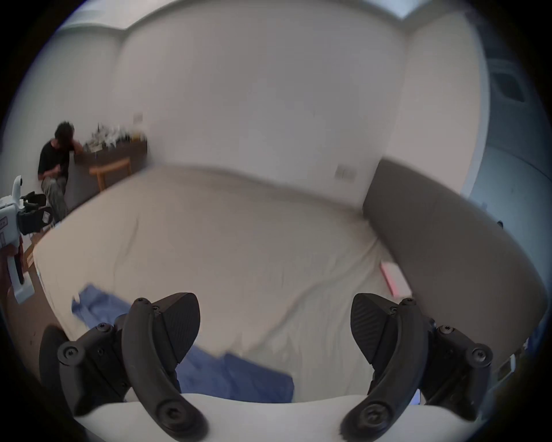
If I'm looking through this camera, how far away is the spot at (359, 166)?
A: 56.2 centimeters
B: 122.2 centimeters
-> B: 122.2 centimeters
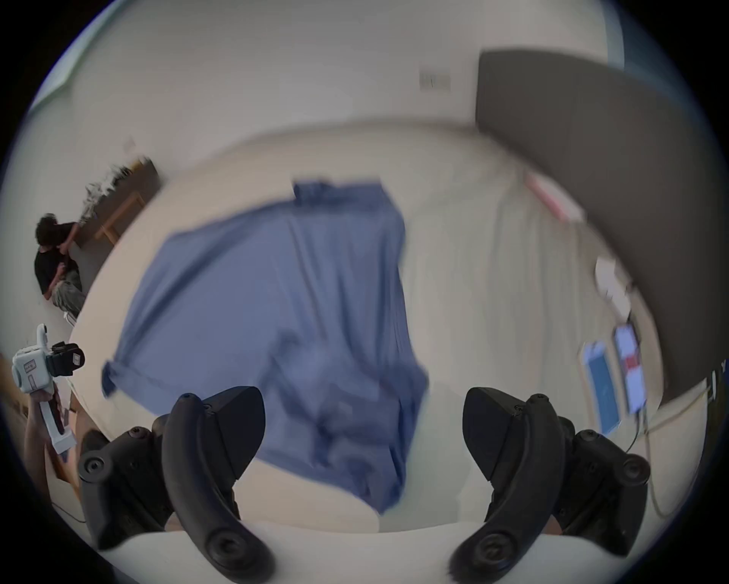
If I'm looking through this camera, how far away is the spot at (269, 307)?
A: 6.1 centimeters
B: 18.2 centimeters
C: 31.4 centimeters
D: 10.5 centimeters
-> C: 31.4 centimeters
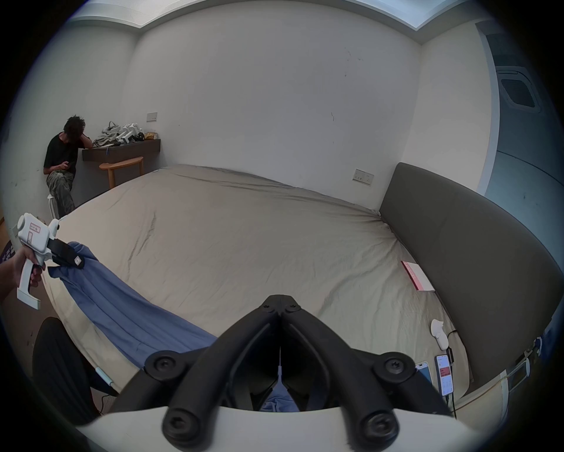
If I'm looking through this camera, how far away is the spot at (316, 123)?
A: 113.7 centimeters
B: 75.8 centimeters
-> A: 113.7 centimeters
